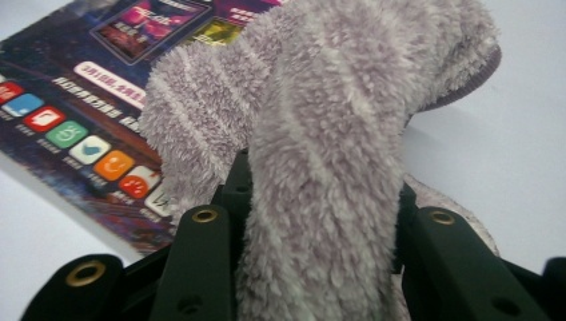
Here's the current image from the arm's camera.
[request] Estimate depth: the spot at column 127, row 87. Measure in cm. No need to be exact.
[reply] 15 centimeters
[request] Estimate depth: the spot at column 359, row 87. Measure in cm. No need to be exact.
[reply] 7 centimeters
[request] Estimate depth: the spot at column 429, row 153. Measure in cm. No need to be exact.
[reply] 15 centimeters
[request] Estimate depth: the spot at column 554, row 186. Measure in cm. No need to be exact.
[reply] 14 centimeters
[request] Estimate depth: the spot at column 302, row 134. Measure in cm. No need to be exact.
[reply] 7 centimeters
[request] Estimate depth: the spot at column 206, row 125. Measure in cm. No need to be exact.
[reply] 9 centimeters
